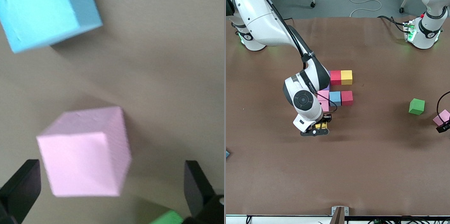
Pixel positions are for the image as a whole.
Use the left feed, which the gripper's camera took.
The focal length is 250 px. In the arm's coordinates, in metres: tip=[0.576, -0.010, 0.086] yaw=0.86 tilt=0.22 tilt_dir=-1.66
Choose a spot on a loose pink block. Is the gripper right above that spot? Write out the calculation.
Loose pink block: pixel (86, 158)
Spot straight below the gripper: (133, 122)
Error right in the image ≈ -0.031 m
Error up in the image ≈ -0.010 m
Image right, in the arm's axes = (cos(yaw), sin(yaw)) = (cos(0.86), sin(0.86)) = (0.652, 0.758)
Image up, in the arm's axes = (-sin(yaw), cos(yaw)) = (-0.758, 0.652)
Move = error right × image right + error up × image up = -0.031 × (0.652, 0.758) + (-0.010) × (-0.758, 0.652) = (-0.013, -0.030) m
New position = tip + move = (0.576, -0.010) + (-0.013, -0.030) = (0.563, -0.040) m
Distance to move = √((-0.013)² + (-0.030)²) = 0.033 m
Lined up (within 0.02 m)? 0.033 ≥ 0.02, so no
